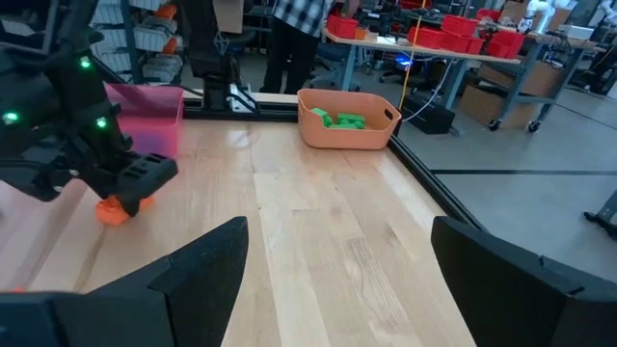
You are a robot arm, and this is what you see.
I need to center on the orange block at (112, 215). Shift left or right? left
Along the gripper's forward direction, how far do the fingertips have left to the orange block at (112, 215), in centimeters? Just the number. 23.7
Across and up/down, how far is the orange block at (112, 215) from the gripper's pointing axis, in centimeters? left by 25.1 / down by 12.2
